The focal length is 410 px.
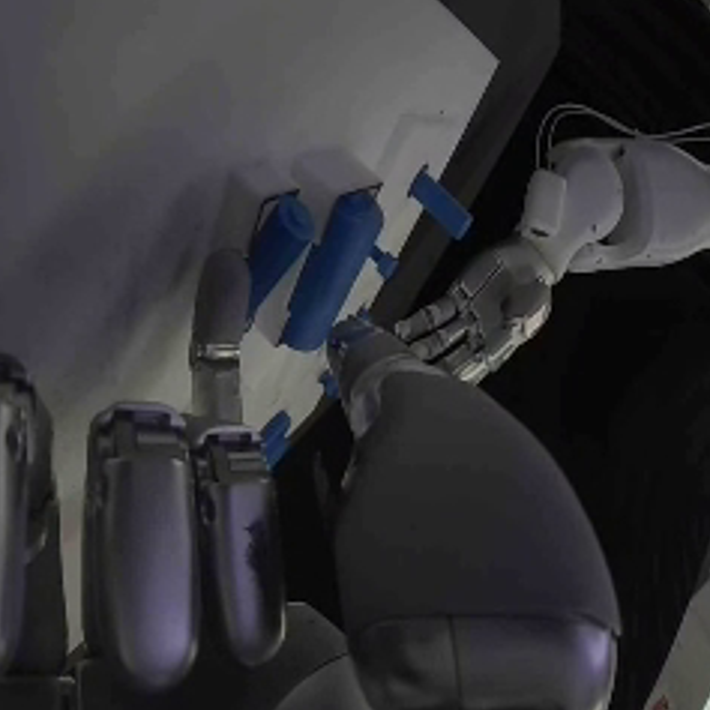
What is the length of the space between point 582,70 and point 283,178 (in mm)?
1426

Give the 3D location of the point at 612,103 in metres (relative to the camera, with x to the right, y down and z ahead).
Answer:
(0.858, -0.642, 1.102)

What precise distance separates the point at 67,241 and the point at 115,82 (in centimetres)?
3.1

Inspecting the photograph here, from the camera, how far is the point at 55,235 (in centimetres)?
7.0

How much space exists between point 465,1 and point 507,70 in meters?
0.203

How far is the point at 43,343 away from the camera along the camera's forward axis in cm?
8.1

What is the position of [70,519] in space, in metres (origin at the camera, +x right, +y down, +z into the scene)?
(-0.116, 0.055, 0.134)

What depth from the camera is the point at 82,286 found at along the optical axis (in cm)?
8.4

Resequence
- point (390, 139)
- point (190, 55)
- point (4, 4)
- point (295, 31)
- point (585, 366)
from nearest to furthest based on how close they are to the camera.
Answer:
point (4, 4) < point (190, 55) < point (295, 31) < point (390, 139) < point (585, 366)

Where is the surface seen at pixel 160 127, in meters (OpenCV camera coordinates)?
(-0.043, -0.043, 0.081)

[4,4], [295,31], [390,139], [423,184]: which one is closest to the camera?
[4,4]

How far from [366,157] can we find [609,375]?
1.055 metres

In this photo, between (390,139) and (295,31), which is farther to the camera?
(390,139)

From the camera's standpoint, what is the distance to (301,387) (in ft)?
1.224

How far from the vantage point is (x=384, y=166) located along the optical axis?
0.705 ft

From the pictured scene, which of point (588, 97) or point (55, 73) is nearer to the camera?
point (55, 73)

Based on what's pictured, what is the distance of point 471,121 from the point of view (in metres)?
0.350

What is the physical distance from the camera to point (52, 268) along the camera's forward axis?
0.073 metres

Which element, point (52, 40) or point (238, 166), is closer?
point (52, 40)

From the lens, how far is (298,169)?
138 millimetres

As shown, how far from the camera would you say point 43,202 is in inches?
2.49

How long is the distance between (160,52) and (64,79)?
22 millimetres

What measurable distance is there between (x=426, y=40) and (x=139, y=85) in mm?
152
